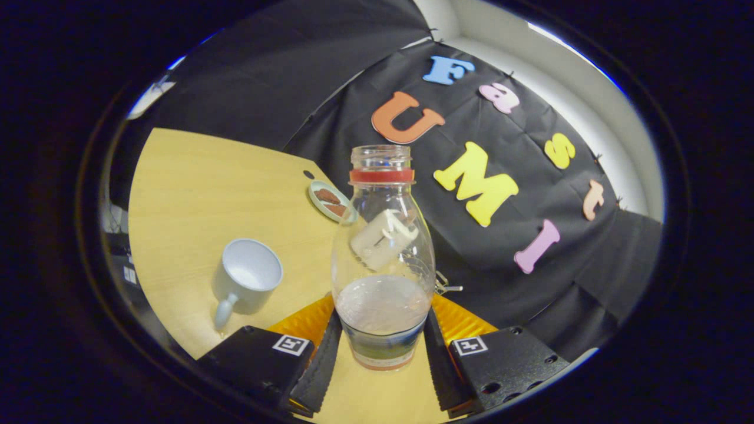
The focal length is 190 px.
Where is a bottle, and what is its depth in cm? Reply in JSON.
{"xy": [383, 252], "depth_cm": 9.0}
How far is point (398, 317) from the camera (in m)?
0.093
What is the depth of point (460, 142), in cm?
80.0
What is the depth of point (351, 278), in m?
0.094
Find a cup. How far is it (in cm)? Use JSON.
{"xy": [252, 267], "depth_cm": 20.2}
